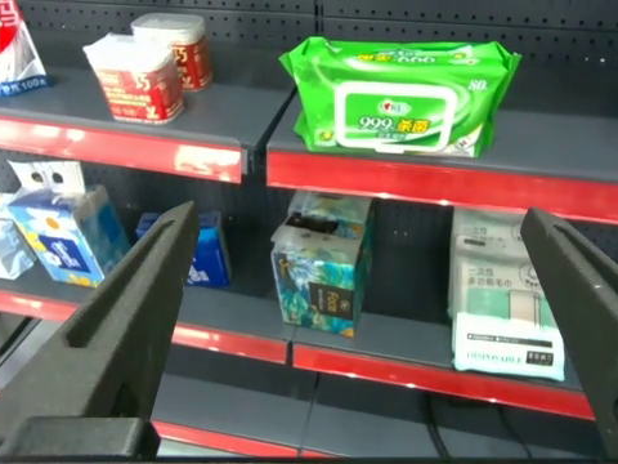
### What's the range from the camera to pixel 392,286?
820 mm

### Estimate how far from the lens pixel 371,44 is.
431 mm

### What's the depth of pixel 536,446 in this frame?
921 mm

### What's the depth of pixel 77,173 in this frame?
737 mm

